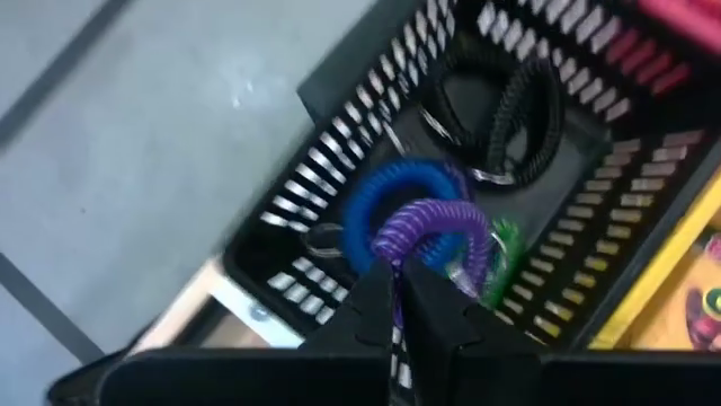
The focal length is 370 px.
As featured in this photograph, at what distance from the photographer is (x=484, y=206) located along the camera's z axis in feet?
0.544

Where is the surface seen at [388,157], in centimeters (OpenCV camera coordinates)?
(1.1, -2.2, 16.7)

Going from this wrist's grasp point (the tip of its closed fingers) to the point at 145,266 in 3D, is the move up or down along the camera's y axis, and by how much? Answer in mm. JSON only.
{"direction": "down", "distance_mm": 174}

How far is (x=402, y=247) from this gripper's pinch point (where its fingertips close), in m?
0.008

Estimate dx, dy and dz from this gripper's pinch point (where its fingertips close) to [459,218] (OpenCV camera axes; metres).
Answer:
(0.023, -0.015, 0.015)

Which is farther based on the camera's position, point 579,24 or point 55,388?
point 55,388

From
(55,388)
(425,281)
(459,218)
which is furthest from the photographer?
(55,388)

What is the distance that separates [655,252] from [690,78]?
64mm

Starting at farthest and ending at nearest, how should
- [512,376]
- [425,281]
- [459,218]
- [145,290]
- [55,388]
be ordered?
[145,290]
[55,388]
[459,218]
[425,281]
[512,376]

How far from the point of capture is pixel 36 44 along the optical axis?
1246 mm

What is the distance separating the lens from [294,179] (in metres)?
0.129

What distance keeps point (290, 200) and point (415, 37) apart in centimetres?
7.7

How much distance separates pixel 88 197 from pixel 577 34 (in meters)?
1.449

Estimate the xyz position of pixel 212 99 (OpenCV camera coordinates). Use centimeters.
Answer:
(-49.6, -34.9, 119.0)

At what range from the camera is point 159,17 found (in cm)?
122.9

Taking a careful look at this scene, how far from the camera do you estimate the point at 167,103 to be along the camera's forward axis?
3.934 feet

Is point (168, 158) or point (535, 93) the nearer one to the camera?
point (535, 93)

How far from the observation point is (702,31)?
0.115 meters

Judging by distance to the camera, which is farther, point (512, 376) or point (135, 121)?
point (135, 121)

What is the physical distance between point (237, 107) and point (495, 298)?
1184mm

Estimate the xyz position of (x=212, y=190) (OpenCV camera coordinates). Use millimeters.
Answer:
(-485, -53, 1167)

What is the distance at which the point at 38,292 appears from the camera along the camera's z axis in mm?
1182

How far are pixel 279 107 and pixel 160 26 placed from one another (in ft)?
1.691

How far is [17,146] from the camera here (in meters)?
1.223

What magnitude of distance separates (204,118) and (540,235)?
4.012ft

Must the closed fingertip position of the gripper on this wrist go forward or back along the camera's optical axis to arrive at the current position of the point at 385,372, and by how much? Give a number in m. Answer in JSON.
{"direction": "back", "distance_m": 0.075}

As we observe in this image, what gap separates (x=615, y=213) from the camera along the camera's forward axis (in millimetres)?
133
